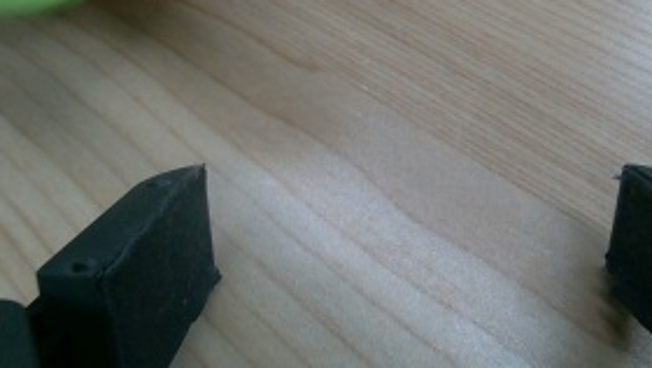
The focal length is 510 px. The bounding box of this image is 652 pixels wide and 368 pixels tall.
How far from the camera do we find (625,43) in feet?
0.40

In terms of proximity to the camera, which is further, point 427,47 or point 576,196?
point 427,47

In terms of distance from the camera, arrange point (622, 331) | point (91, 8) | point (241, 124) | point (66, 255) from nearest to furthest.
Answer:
point (66, 255) < point (622, 331) < point (241, 124) < point (91, 8)

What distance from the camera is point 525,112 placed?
0.12 meters

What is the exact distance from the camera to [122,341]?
64mm

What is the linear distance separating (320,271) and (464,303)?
1.14 inches

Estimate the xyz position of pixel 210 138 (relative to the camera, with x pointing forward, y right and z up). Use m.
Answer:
(0.118, -0.026, 0.010)

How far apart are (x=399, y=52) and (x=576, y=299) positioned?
7.0cm

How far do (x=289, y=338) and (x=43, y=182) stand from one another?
0.07 meters

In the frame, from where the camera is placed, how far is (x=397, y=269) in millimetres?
101

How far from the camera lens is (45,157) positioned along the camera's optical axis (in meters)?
0.12

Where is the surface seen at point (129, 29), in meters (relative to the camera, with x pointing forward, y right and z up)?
(0.135, -0.051, 0.041)

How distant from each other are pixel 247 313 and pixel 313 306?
1.3 cm

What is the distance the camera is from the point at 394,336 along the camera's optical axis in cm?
9.6

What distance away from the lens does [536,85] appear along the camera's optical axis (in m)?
0.12

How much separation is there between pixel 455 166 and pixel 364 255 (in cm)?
2.8

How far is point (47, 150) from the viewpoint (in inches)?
4.73

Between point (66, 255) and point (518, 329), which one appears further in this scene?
point (518, 329)

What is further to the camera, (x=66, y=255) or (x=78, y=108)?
(x=78, y=108)

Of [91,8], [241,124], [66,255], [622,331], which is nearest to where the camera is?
[66,255]

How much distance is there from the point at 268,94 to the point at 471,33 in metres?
0.05

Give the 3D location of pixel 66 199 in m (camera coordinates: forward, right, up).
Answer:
(0.114, -0.056, -0.003)

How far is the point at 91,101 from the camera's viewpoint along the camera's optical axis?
0.411 feet
